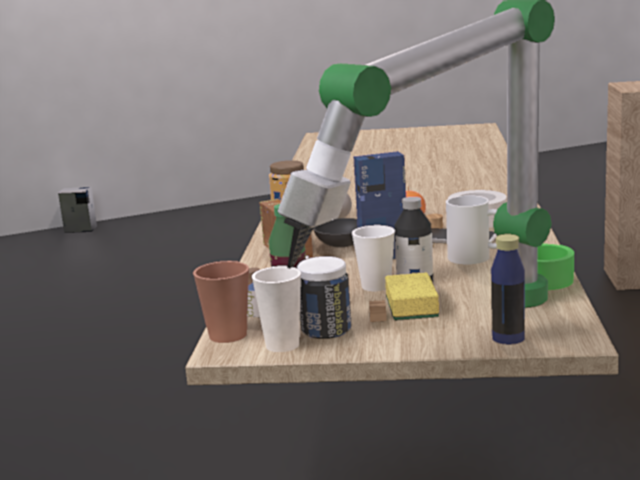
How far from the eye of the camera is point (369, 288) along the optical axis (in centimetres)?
153.5

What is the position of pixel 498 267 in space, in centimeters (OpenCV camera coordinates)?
(24.3, 3.7, 127.2)

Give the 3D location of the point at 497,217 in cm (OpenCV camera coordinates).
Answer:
(26.9, -3.4, 141.6)

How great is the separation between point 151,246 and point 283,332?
2.861m

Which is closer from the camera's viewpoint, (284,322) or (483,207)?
(284,322)

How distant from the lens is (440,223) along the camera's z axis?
6.032ft

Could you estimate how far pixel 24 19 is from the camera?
4218 mm

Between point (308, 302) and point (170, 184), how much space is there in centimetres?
340.3

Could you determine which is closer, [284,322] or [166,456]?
[284,322]

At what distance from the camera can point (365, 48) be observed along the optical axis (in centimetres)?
482.4

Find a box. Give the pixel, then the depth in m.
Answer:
(379, 189), 1.640 m

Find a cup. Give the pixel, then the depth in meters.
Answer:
(374, 255), 1.508 meters

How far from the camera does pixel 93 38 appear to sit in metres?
4.343

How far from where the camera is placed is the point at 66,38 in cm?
430.2

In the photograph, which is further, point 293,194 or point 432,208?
point 432,208

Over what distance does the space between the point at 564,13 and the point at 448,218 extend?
3919 millimetres

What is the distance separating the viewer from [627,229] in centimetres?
313.9

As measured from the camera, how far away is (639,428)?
2.311 metres

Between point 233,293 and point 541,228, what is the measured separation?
468mm
